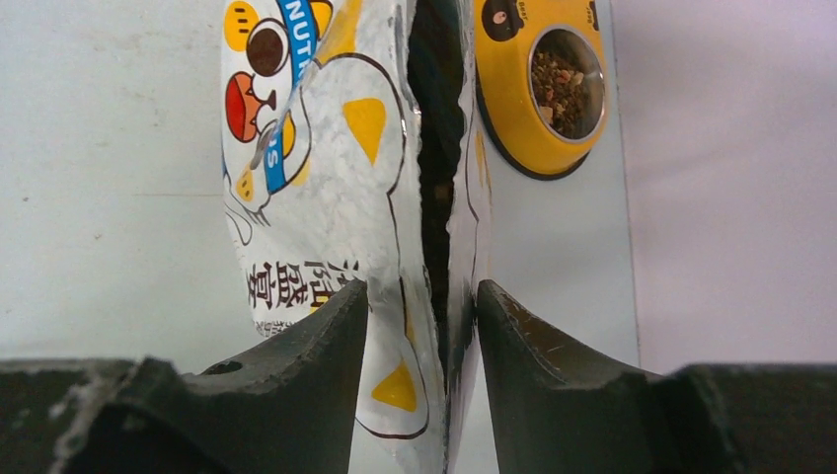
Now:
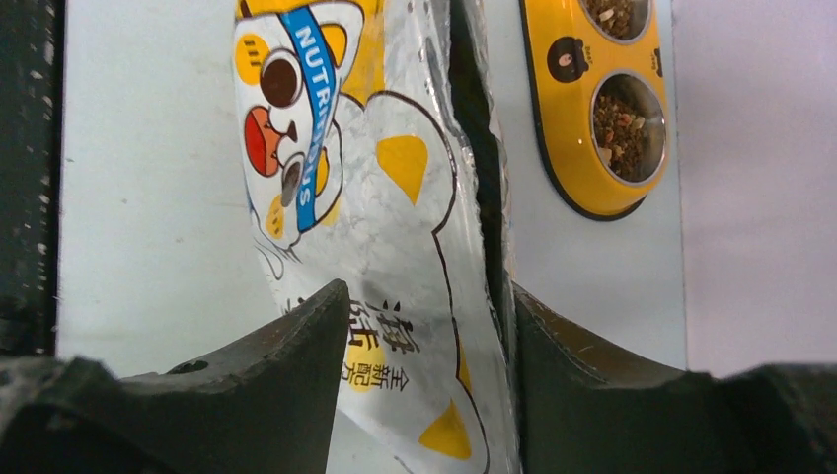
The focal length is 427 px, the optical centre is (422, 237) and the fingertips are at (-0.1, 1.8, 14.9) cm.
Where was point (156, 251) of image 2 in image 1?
[72, 250]
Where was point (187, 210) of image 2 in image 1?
[102, 204]
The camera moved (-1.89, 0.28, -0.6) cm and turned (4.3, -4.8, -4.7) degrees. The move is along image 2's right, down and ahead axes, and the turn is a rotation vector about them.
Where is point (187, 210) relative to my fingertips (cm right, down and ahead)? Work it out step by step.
In image 1: (102, 204)
Lens distortion: small
Corrected for the turn = (102, 204) rotated by (-4.3, 4.8, 4.7) degrees = (158, 214)
Shift in x = 158 − 187 = -29 px
Pixels from centre = 158 − 422 = -264 px
Depth = (focal length × move right − pixels from centre × move ahead) / shift = (427 × (-1.89) − (-264) × (-0.6)) / (-29) = (-807.03 − 158.4) / (-29) = -965.43 / (-29) = 33.3 cm
Right of the camera ≈ -18.5 cm
Down from the camera ≈ -2.1 cm
Offset = (right, down, depth) − fingertips = (-18.5, -2.1, 33.3) − (-0.1, 1.8, 14.9) = (-18.4, -3.9, 18.4) cm
Would the fingertips close on that exact spot? no
